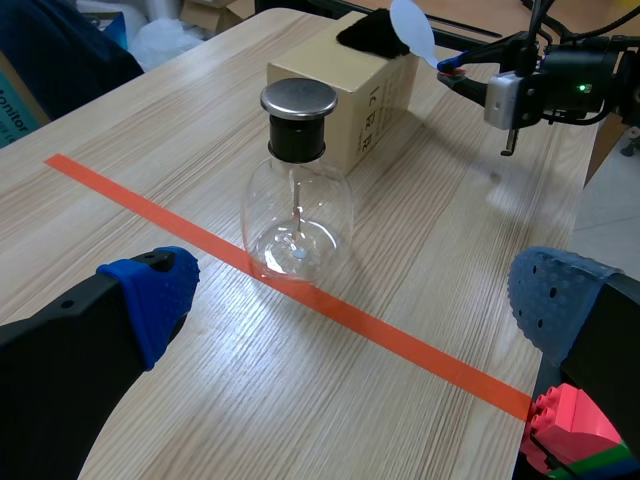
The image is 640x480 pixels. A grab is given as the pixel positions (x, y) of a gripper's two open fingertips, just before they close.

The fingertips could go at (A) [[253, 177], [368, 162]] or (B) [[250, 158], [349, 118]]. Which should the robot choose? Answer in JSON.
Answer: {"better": "B", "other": "misses"}

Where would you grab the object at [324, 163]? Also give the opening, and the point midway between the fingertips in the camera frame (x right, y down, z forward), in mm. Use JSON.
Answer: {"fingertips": [[260, 115], [336, 161]], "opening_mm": 74, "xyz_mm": [-19, -77, 271]}

